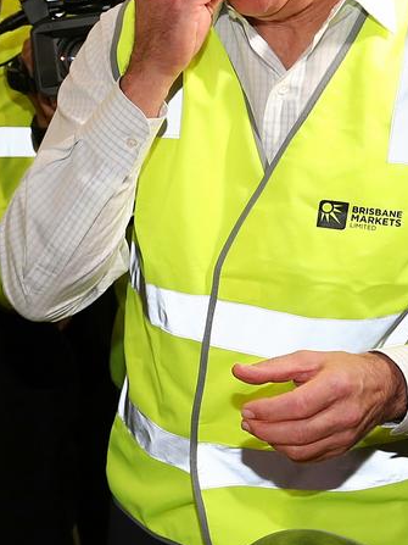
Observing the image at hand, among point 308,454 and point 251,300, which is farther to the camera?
point 251,300

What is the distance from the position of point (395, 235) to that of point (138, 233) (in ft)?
1.04

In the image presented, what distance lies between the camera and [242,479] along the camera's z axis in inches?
50.9

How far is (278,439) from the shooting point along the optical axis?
3.35 feet

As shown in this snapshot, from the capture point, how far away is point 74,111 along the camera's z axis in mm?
1345

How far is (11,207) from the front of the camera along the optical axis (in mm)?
1357

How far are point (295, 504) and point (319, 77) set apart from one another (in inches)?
20.5

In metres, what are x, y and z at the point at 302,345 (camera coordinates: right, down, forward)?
(0.12, 0.09, 1.27)

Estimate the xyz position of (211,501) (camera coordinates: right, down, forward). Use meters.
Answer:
(0.01, 0.27, 1.28)

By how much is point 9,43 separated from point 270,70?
1.34 metres

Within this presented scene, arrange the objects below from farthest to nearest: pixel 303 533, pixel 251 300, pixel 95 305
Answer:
pixel 95 305
pixel 251 300
pixel 303 533

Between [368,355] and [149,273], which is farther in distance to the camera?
[149,273]

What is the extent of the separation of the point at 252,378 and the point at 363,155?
0.39 meters

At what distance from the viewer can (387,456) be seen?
131 centimetres

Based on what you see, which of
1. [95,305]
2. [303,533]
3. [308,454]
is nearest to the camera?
[303,533]

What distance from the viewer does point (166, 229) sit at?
1.30 m

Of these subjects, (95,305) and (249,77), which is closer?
(249,77)

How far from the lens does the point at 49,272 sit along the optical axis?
1.32 m

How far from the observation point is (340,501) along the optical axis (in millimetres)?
1285

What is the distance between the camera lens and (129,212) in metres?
1.32

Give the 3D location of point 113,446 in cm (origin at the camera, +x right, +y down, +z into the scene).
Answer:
(-12, 23, 146)

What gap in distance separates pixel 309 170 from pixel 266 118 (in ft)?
0.36

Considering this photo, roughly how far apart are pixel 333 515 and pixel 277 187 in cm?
39
